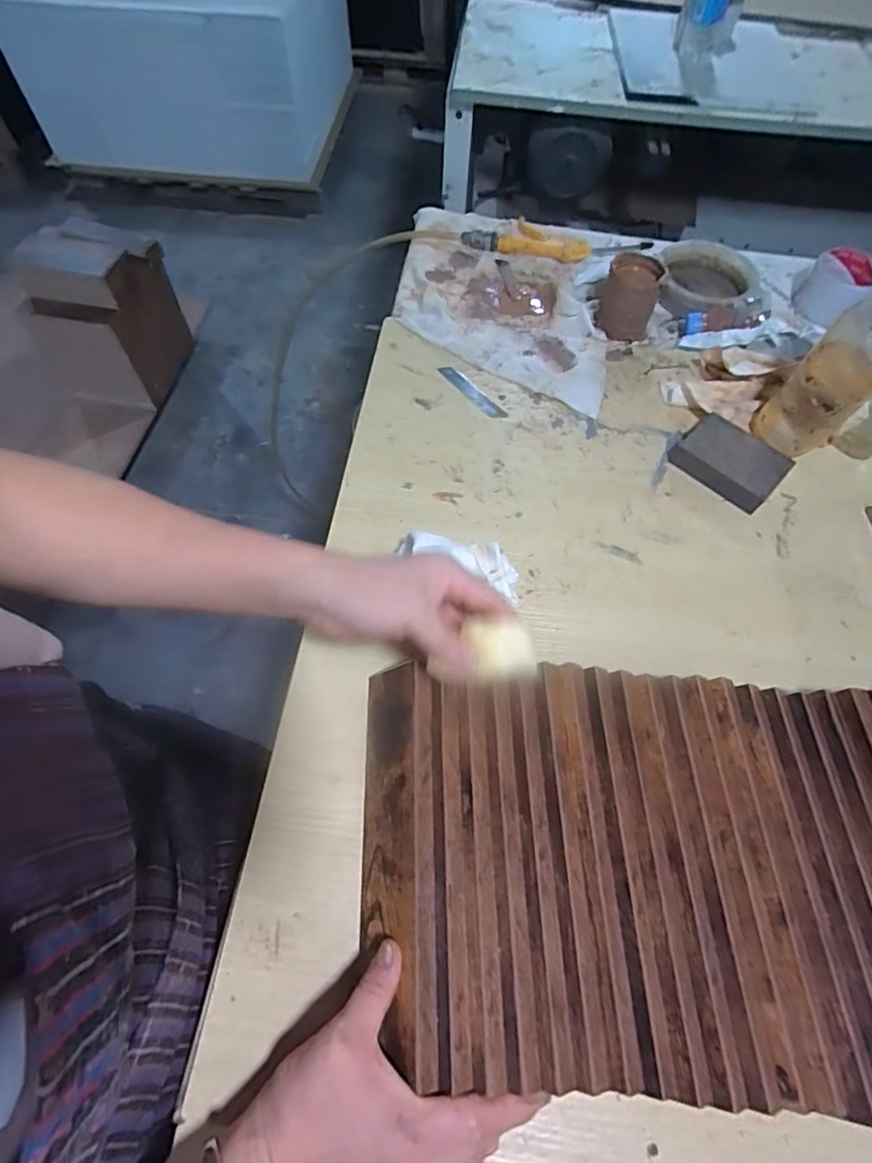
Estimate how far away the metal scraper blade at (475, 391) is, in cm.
59.8
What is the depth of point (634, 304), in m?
0.612
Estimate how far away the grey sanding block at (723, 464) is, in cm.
54.9
